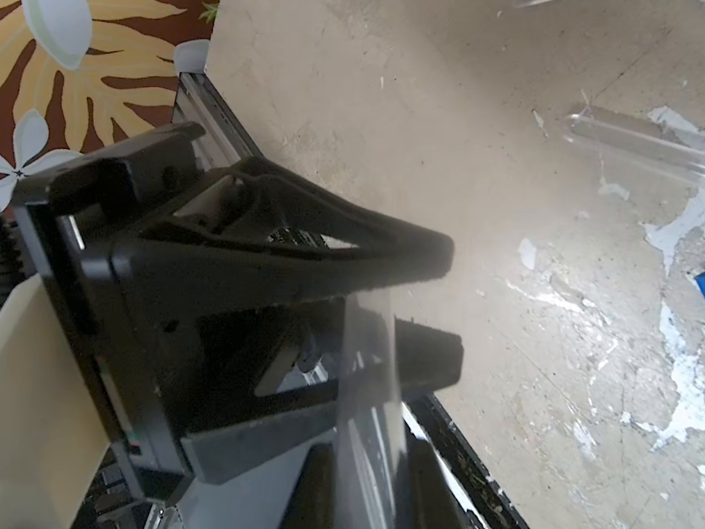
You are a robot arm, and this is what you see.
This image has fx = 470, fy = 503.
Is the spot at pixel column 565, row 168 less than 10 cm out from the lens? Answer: No.
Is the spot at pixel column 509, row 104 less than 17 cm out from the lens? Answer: No.
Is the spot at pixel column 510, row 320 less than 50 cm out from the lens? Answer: Yes.
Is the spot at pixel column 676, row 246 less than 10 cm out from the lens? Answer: No.
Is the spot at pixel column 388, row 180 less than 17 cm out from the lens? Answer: No.
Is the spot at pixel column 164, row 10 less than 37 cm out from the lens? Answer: No.
